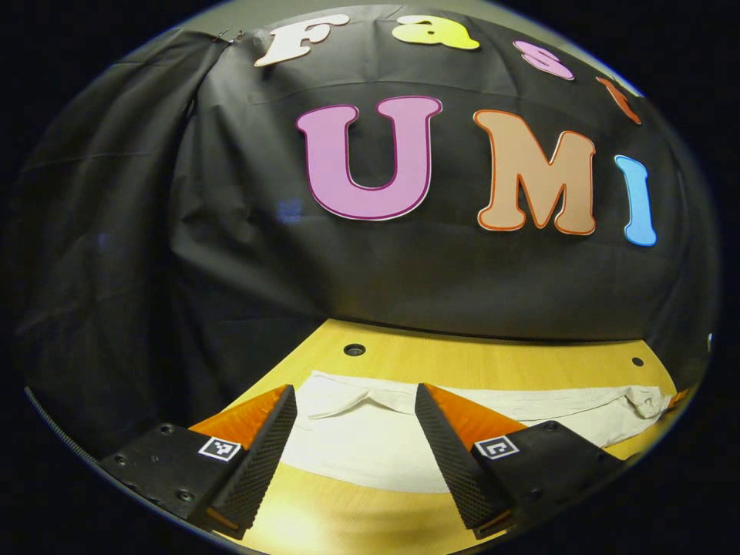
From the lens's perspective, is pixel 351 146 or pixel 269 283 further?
pixel 269 283

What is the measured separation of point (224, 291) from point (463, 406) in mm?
659

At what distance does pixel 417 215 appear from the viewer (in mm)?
478

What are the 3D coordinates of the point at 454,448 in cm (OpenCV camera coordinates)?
(3.6, 8.0, 7.4)

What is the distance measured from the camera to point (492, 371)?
43.6 centimetres

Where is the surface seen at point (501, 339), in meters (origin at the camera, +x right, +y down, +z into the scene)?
(0.339, 0.178, 0.551)

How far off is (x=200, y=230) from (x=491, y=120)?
2.514ft

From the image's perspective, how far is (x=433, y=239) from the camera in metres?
0.489

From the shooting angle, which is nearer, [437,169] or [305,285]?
[437,169]

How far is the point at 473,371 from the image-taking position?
44.0 centimetres

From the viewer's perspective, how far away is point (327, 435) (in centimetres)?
29.6

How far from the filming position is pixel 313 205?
0.525 meters

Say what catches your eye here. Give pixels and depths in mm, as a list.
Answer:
- wooden table (480, 362): 470 mm

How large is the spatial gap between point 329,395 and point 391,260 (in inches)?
13.11

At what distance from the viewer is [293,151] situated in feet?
1.597

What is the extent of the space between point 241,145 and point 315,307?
1.757 feet

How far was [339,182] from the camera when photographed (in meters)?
0.490

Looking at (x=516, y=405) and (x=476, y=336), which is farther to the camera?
(x=476, y=336)
